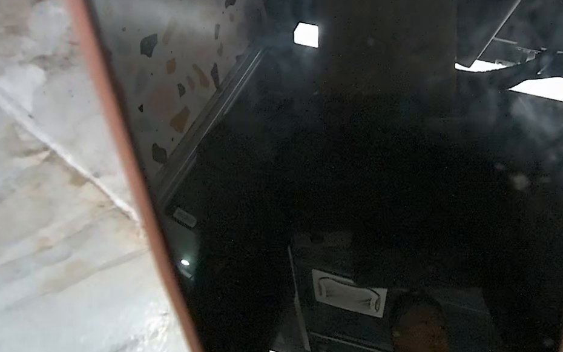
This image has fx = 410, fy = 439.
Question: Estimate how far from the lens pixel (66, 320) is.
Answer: About 21.8 cm.

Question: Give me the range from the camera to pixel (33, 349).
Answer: About 22.0 cm.

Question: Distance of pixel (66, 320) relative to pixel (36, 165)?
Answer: About 6.6 cm.

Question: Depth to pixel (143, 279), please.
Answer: About 21.4 cm.

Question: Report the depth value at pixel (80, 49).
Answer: About 19.9 cm.

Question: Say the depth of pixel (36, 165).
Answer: About 20.7 cm.

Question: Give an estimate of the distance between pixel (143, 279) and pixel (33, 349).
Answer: About 5.3 cm.

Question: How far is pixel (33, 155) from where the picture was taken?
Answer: About 20.7 cm.

